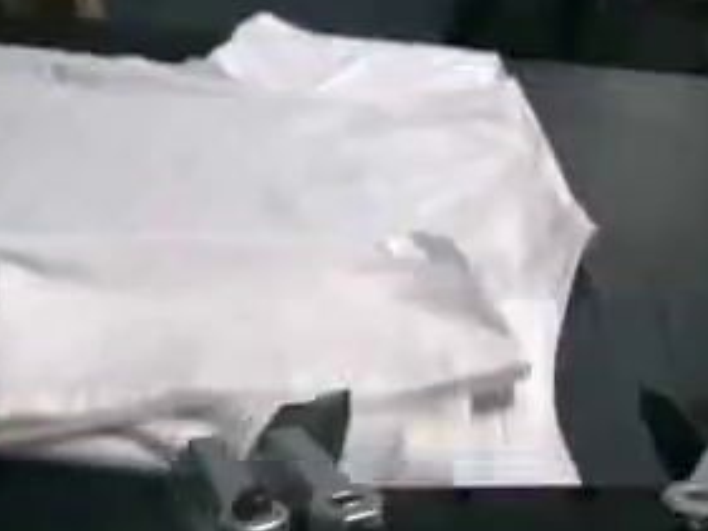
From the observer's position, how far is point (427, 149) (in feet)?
1.485

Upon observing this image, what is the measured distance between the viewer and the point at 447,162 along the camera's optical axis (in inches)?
17.32

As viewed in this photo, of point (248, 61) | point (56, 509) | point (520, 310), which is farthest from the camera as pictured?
point (248, 61)

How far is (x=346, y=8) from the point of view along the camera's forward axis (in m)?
3.342

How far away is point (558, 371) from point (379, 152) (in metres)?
0.189

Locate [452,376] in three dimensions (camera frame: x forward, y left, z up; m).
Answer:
(0.290, -0.035, -0.039)

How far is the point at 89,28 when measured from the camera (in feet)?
2.092

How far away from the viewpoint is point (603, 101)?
1.675 feet

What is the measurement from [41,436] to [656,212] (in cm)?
28.8

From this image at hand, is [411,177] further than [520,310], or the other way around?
[411,177]

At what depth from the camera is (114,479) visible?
0.887 ft

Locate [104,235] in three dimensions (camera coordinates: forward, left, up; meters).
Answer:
(0.380, 0.109, 0.014)

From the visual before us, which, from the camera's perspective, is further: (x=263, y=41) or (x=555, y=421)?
(x=263, y=41)

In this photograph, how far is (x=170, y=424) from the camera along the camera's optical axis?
28.4 centimetres

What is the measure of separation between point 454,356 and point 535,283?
0.067 metres

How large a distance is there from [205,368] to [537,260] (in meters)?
0.150

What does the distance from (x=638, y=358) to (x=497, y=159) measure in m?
0.164

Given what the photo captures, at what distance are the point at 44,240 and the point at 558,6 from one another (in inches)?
50.90

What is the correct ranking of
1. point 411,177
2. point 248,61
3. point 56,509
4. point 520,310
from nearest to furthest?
point 56,509 → point 520,310 → point 411,177 → point 248,61

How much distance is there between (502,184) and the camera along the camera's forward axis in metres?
0.415

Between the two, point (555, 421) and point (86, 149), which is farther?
point (86, 149)

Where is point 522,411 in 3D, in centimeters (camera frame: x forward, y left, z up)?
(28.4, -5.9, -5.0)

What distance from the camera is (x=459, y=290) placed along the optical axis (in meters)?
0.331
